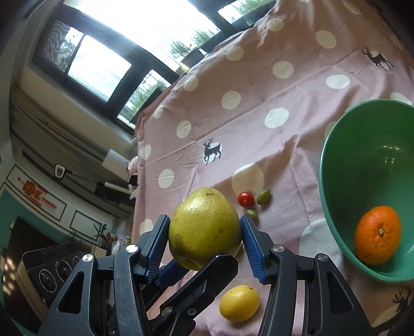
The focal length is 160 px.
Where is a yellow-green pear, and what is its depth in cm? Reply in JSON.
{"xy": [204, 227], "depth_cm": 9.2}
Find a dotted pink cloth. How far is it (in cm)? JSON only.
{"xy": [258, 103], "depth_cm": 39.9}
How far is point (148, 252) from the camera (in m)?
0.075
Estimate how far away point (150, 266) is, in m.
0.069
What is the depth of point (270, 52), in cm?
36.0
